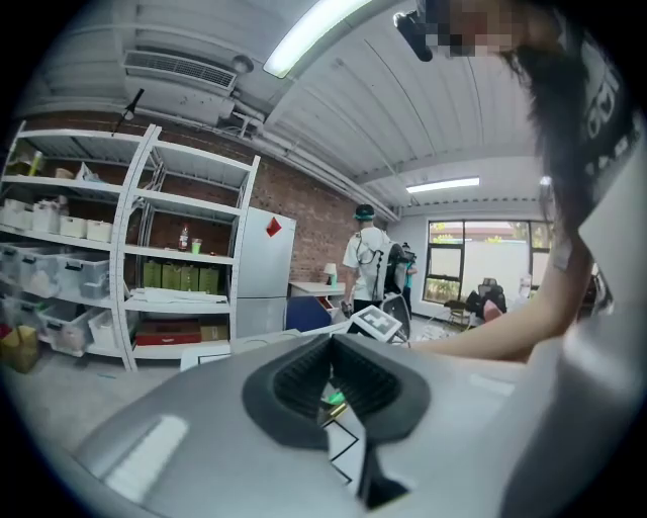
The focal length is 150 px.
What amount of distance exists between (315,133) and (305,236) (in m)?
1.577

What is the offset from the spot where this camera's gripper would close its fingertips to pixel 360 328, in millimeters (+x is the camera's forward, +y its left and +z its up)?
(103, -40, -48)

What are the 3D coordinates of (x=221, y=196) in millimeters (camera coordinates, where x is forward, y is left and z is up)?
(1555, 1292, 775)

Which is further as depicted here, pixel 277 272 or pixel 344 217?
pixel 344 217

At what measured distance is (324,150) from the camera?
217.8cm

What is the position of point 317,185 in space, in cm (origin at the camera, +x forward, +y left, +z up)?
(252.5, 18.2, 132.1)

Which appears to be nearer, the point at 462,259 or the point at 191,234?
the point at 191,234

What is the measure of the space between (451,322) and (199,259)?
451.3 cm

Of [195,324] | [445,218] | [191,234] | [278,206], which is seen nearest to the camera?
[195,324]

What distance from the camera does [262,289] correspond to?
4.677 ft

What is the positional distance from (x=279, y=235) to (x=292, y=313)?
821 millimetres

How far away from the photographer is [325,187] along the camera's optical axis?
263.0cm

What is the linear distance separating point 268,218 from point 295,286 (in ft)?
3.537

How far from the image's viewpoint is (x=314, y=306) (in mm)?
1205

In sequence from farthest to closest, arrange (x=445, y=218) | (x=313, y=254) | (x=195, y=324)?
(x=445, y=218)
(x=313, y=254)
(x=195, y=324)

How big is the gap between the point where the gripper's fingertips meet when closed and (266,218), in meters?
1.481

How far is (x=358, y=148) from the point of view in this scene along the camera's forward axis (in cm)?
203.6

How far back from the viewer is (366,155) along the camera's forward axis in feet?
7.134

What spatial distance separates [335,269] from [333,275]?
0.105m

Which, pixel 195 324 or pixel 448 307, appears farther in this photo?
pixel 448 307

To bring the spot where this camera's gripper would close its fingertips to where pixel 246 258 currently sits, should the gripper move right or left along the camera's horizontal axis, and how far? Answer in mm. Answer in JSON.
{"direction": "left", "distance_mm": 758}

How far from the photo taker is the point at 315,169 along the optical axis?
6.888ft

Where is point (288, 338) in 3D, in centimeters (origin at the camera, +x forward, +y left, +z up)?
(47.0, 13.3, -26.2)

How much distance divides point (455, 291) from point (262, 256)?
443.1 centimetres

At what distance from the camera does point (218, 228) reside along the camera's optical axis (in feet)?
5.172

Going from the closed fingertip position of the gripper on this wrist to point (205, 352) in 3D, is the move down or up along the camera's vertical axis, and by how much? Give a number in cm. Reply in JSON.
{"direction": "down", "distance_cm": 22.4}

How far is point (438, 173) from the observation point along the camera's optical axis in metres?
2.182
